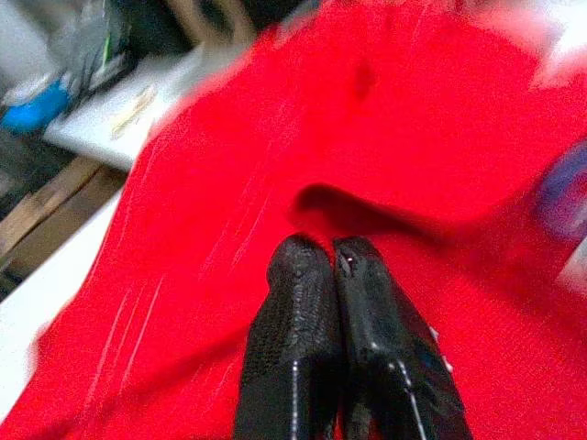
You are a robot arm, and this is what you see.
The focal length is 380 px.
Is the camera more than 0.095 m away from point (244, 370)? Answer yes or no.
No
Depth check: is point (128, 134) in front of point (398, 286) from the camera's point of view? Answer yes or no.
No
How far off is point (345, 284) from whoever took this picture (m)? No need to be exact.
0.07 m
